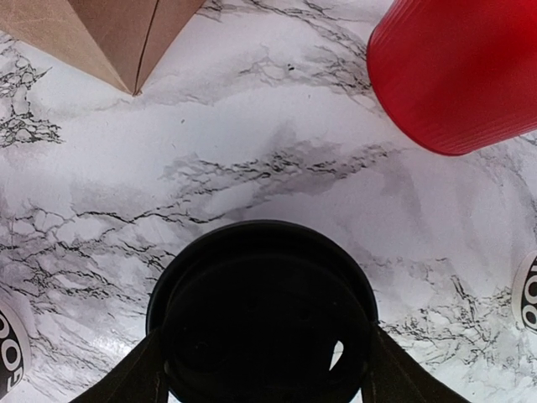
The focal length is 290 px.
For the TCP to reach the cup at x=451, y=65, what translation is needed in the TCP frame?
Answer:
7.8 centimetres right / 9.7 centimetres up / 4.6 centimetres forward
